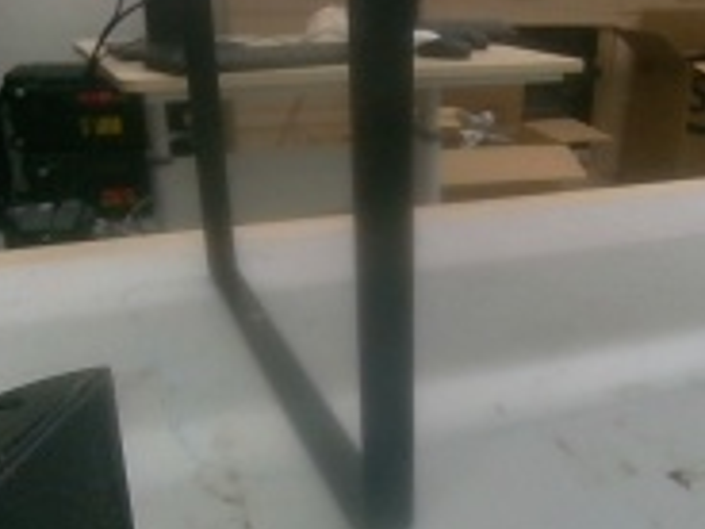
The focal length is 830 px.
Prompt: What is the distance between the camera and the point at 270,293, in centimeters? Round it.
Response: about 34 cm

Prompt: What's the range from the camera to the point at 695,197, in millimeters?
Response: about 477 mm

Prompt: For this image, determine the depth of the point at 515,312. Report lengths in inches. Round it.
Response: about 13 in

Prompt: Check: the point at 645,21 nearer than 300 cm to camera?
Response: yes

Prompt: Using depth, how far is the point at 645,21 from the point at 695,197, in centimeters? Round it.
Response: about 214 cm

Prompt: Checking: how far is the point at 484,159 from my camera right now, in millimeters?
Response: about 2145 mm

